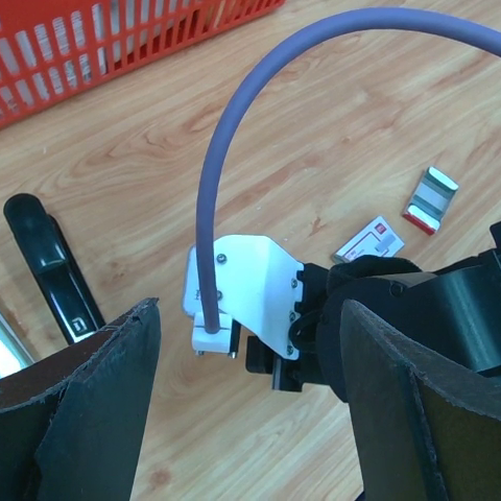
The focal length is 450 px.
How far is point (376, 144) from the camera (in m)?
0.498
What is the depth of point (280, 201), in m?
0.449
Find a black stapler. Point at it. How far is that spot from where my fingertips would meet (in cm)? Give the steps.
Where the fingertips would meet: at (249, 307), depth ≈ 14.9 cm
Black stapler: at (53, 266), depth ≈ 33.6 cm
Ahead = object depth − fingertip depth = 33.6 − 14.9 = 18.7 cm
Right of the fingertips ≈ -14.8 cm
Down from the fingertips ≈ -0.9 cm
Straight-line distance = √(ahead² + right² + down²) = √(18.7² + (-14.8)² + (-0.9)²) = 23.9 cm
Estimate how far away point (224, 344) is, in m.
0.225
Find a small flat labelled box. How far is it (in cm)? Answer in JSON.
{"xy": [370, 238], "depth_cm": 44.2}
